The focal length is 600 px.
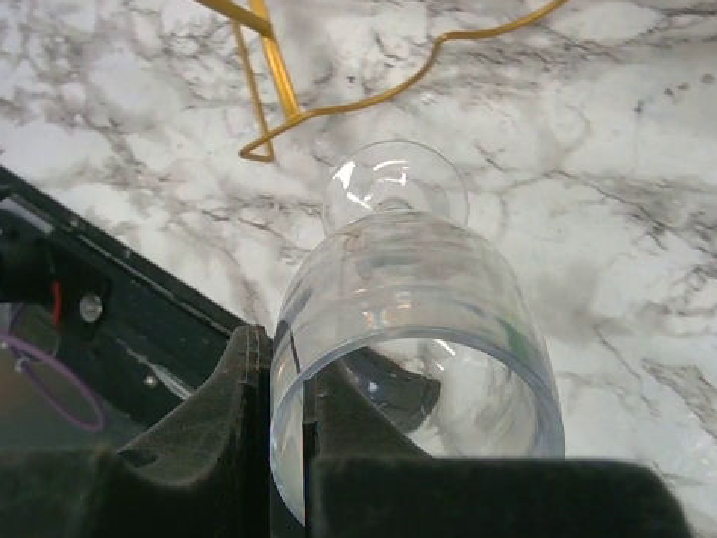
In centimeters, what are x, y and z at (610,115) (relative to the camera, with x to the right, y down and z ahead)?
(15.0, -9.2, 36.4)

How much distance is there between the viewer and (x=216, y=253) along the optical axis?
1.654 ft

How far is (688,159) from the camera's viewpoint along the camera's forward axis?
346mm

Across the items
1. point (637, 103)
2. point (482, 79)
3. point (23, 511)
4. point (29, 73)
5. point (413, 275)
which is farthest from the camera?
point (29, 73)

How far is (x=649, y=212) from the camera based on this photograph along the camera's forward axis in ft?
1.17

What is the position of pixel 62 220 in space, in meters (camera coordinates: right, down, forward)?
(-0.308, -0.051, 0.597)

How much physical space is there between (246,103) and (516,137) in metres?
0.22

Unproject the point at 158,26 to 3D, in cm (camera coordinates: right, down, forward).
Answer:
(-18.3, -22.2, 52.7)

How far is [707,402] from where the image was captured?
0.35m

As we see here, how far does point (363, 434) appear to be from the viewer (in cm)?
8.3

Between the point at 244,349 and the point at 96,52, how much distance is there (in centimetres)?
54.9

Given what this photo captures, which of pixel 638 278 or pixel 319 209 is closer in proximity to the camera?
pixel 638 278

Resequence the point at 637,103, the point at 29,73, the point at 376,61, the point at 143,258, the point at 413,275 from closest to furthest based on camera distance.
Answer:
the point at 413,275 < the point at 637,103 < the point at 376,61 < the point at 143,258 < the point at 29,73

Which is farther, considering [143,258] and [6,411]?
[6,411]

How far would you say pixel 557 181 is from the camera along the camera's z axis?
0.38m

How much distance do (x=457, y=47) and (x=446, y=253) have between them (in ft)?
1.01

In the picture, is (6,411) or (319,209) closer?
(319,209)

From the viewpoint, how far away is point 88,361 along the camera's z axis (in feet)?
1.90

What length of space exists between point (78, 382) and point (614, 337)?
49.6 centimetres

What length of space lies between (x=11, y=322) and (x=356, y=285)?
2.121 feet

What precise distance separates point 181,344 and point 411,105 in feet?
0.94

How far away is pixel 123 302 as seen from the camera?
556 millimetres

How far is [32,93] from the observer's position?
61.3 centimetres
